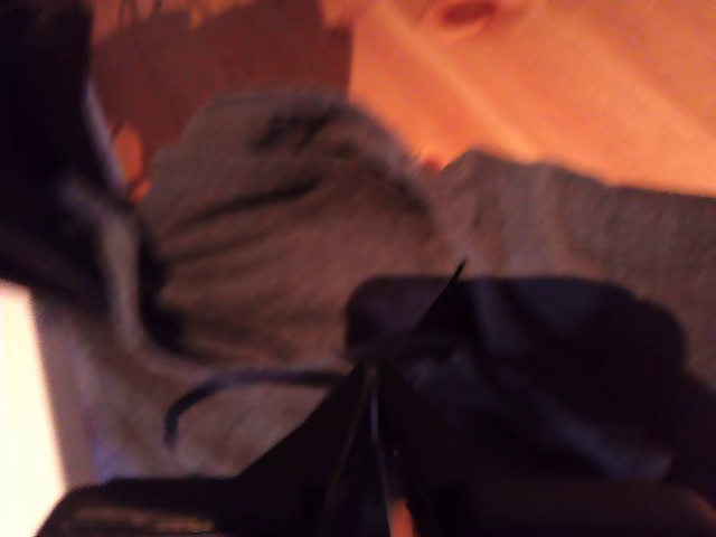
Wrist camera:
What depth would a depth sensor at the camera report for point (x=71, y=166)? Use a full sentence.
In this image, the depth of point (x=71, y=166) is roughly 147 mm.
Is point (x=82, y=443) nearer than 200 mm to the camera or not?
No
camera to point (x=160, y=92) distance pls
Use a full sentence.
In this image, the depth of point (x=160, y=92) is roughly 328 mm.
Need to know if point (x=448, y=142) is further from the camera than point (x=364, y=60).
No
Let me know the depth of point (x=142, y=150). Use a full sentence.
The depth of point (x=142, y=150) is 316 mm.
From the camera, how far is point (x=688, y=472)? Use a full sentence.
Looking through the camera, point (x=688, y=472) is about 157 mm away.
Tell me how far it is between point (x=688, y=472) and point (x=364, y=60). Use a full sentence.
The distance of point (x=688, y=472) from point (x=364, y=60) is about 225 mm.
